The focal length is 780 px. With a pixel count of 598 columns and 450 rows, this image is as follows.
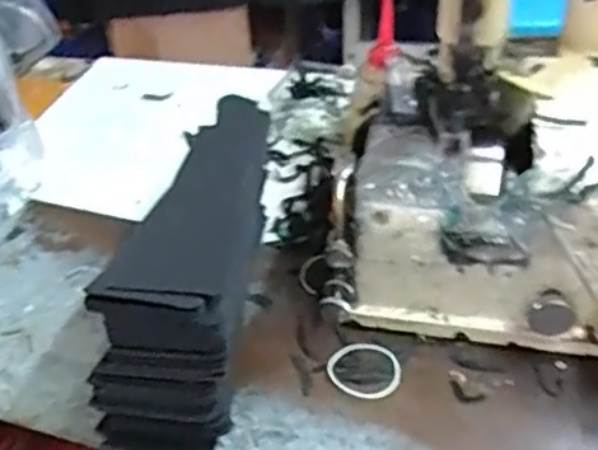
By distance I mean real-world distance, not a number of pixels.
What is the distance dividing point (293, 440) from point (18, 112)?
449 millimetres

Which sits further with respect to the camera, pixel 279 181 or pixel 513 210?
pixel 279 181

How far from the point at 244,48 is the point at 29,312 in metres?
1.729

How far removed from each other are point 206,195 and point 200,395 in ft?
0.523

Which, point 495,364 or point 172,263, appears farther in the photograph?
point 495,364

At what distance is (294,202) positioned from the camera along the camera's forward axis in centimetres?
80.3

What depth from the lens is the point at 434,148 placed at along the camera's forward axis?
0.616 m

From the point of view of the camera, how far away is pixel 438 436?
1.862 ft

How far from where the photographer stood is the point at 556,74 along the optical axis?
0.708 meters

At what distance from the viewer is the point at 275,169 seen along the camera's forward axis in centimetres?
84.8

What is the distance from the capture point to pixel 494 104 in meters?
0.627

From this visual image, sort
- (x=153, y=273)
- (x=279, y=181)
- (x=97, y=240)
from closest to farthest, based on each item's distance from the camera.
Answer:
1. (x=153, y=273)
2. (x=97, y=240)
3. (x=279, y=181)

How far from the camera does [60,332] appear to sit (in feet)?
2.158

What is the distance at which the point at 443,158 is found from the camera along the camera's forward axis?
1.991 feet

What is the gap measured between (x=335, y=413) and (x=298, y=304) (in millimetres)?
130

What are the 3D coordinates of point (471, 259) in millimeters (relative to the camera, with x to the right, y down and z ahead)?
(131, 27, 604)

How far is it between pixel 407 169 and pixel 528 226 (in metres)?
0.098

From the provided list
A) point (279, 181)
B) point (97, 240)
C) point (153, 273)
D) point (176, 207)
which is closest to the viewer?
point (153, 273)

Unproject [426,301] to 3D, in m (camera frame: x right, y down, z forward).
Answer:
(0.103, 0.062, 0.639)

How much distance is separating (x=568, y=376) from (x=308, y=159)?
0.372 m

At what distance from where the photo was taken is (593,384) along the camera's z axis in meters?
0.607

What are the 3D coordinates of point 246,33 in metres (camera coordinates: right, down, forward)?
(-0.149, -0.539, 2.203)
